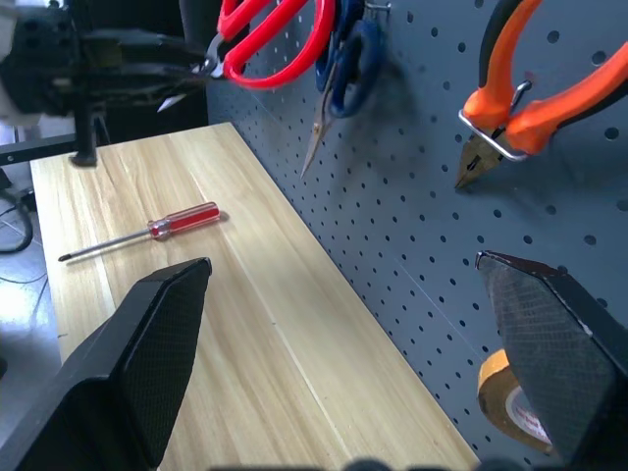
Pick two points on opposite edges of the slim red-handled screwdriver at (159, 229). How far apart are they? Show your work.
Real size ≈ 18.6 cm
Edges: (60, 261), (219, 210)
Apparent size = √((219 - 60)² + (261 - 210)²) = 167 px
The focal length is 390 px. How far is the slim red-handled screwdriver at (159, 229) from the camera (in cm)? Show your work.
Depth = focal length · real size / apparent size = 390 · 18.6 / 167 = 43.4 cm
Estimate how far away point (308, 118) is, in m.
0.408
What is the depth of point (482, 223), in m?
0.249
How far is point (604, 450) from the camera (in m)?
0.064
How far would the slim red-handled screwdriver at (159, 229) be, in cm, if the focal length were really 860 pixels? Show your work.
Depth = focal length · real size / apparent size = 860 · 18.6 / 167 = 95.8 cm
